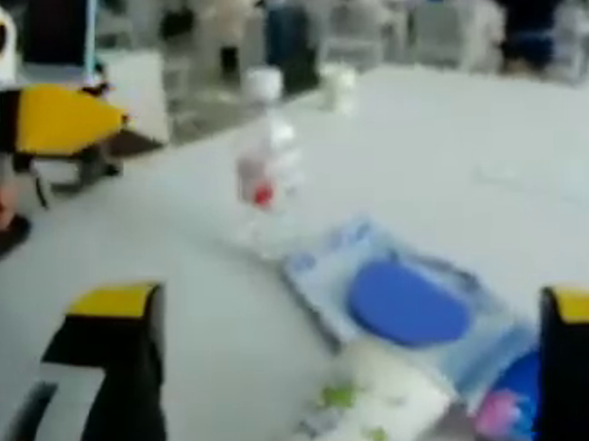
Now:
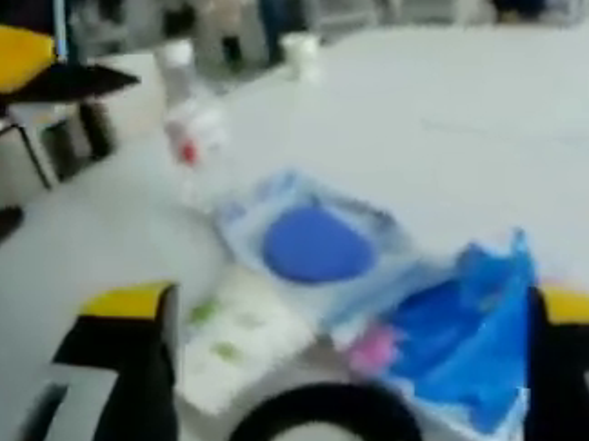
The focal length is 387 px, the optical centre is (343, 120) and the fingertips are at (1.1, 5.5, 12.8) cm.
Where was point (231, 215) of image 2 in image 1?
[300, 263]
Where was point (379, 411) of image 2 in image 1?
out of view
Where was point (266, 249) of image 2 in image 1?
[351, 305]
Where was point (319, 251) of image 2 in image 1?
[413, 311]
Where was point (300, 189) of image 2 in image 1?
[376, 242]
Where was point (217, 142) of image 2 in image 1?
[294, 185]
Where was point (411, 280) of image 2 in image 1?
[514, 344]
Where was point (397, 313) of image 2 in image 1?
[508, 377]
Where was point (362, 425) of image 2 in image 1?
out of view
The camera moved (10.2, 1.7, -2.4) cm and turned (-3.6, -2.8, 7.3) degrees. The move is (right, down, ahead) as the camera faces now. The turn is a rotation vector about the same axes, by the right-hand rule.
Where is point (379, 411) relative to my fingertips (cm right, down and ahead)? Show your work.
Match in image 1: out of view, so can't triangulate
Depth ~ 15.7 cm
Right of the camera ~ 1.8 cm
Down from the camera ~ 15.0 cm
Offset = (right, down, depth) - fingertips = (1.8, 15.0, 15.7) - (1.1, 5.5, 12.8) = (0.7, 9.5, 2.9) cm
Would the fingertips close on that exact spot? no
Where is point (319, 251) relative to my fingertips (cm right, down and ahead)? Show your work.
Match in image 1: (413, 311)
Lens distortion: too large to triangulate
Depth ~ 29.0 cm
Right of the camera ~ -2.0 cm
Down from the camera ~ 10.3 cm
Offset = (right, down, depth) - fingertips = (-2.0, 10.3, 29.0) - (1.1, 5.5, 12.8) = (-3.1, 4.8, 16.2) cm
Would the fingertips close on that exact spot? no
